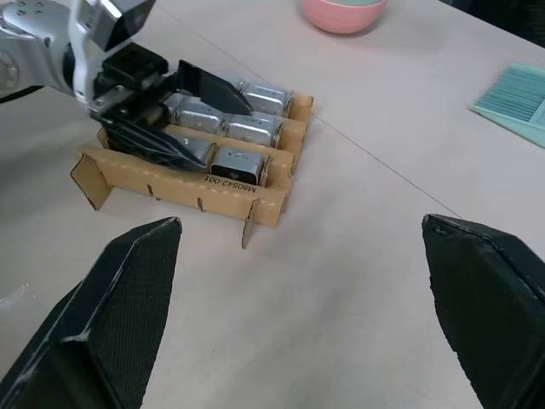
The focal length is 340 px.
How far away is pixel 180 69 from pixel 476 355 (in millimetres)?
286

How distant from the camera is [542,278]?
6.1 centimetres

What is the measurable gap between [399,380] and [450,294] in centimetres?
18.8

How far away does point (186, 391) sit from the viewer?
222 millimetres

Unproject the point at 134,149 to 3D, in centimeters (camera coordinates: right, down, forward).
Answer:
(-10.5, -4.3, 26.4)

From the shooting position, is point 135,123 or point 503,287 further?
point 135,123

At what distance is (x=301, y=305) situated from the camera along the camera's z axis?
0.262 metres

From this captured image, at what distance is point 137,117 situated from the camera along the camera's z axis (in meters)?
0.253

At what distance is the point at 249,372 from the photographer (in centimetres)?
23.1

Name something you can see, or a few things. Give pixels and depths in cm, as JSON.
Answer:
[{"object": "brown lattice cardboard divider tray", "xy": [184, 186], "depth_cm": 27.4}]

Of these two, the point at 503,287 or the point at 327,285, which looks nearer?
the point at 503,287

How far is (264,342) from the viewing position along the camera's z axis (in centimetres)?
24.4

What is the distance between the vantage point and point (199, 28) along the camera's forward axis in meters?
0.476

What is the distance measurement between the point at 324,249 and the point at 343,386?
107 millimetres

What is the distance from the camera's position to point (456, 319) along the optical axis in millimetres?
80

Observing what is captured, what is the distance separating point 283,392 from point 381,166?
23.8 cm

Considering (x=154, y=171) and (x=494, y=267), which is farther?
(x=154, y=171)

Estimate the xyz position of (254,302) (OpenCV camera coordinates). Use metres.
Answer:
(-0.011, 0.077, 0.261)
